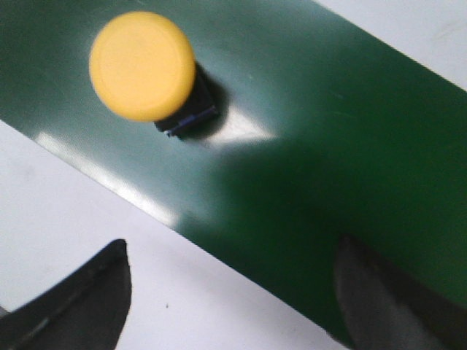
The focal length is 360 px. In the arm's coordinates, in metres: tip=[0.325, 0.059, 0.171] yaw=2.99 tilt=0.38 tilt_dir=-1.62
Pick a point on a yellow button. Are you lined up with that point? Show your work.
Yellow button: at (141, 58)
Where the gripper would land: (245, 226)
Offset right in the image ≈ -0.033 m
Offset up in the image ≈ 0.072 m
Image right, in the arm's axes = (cos(yaw), sin(yaw)) = (cos(2.99), sin(2.99)) = (-0.989, 0.151)
Image up, in the arm's axes = (-sin(yaw), cos(yaw)) = (-0.151, -0.989)
Move = offset right × image right + offset up × image up = -0.033 × (-0.989, 0.151) + 0.072 × (-0.151, -0.989) = (0.022, -0.076) m
Target = tip + move = (0.325, 0.059) + (0.022, -0.076) = (0.347, -0.017) m
Length of the move = √(0.022² + (-0.076)²) = 0.079 m
Lined up (within 0.02 m)? 0.079 ≥ 0.02, so no
